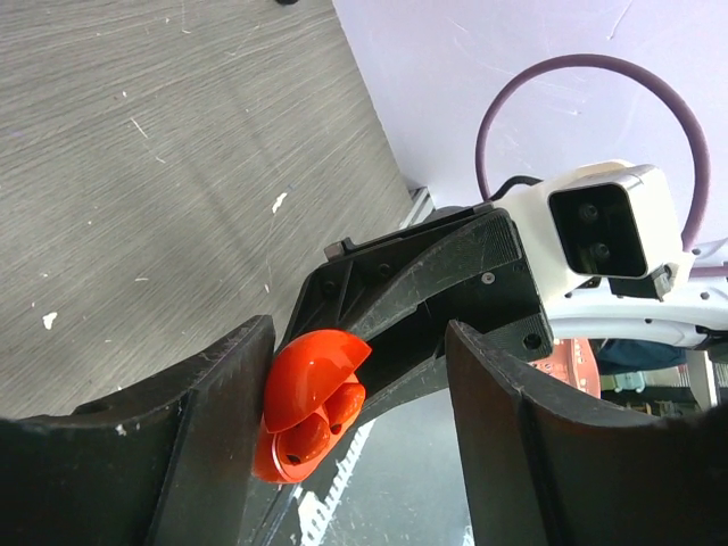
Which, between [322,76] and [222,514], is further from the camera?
[322,76]

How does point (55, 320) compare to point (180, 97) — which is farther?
point (180, 97)

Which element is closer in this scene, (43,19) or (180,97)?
(43,19)

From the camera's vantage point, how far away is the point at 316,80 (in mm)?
532

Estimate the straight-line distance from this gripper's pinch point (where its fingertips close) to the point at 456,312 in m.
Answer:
0.078

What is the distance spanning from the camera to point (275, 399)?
129mm

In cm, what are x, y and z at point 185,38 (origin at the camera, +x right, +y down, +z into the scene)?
(-15.2, -20.2, 37.6)

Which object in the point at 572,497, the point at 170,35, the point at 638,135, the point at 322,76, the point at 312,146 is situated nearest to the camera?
the point at 572,497

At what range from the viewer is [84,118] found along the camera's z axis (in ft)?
0.973

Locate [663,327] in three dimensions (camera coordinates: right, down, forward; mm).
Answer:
(257, 45, 379)

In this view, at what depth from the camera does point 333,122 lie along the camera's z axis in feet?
1.812

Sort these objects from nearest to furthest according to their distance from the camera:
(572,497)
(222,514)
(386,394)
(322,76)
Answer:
(572,497) < (222,514) < (386,394) < (322,76)

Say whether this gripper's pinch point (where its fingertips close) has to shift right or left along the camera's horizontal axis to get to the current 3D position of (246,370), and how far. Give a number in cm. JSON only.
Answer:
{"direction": "left", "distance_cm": 2.9}

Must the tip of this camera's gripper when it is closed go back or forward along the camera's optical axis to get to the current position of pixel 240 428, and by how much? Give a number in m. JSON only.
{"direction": "back", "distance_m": 0.038}

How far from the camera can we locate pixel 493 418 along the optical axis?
9.7cm

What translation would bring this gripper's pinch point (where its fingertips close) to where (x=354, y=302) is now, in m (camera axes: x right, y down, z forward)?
(-0.002, -0.005, 0.051)

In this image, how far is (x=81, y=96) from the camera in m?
0.296

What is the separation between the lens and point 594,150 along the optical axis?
62.0 cm

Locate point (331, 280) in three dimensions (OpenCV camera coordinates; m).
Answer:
(-0.016, 0.003, 0.217)

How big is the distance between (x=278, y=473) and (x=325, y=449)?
1.8 cm

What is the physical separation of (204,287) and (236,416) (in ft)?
0.895

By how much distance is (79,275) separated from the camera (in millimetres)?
282

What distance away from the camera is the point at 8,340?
0.808 ft

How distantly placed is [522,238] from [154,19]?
337 millimetres

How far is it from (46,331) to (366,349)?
22.2 centimetres

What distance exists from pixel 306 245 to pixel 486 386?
391mm
